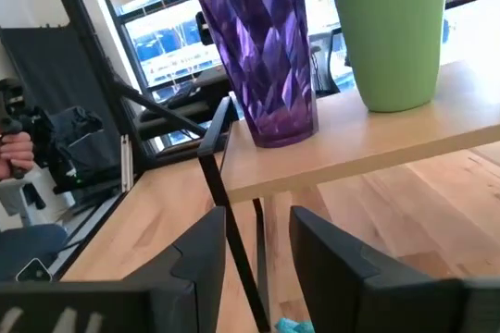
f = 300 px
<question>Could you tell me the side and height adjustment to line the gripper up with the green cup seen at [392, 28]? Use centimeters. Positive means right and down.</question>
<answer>(11, -7)</answer>
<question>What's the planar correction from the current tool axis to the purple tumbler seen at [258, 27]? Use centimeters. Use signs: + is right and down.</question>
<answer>(1, -8)</answer>
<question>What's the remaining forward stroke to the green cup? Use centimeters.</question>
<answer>15</answer>
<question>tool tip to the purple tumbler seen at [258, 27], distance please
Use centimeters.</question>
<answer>17</answer>
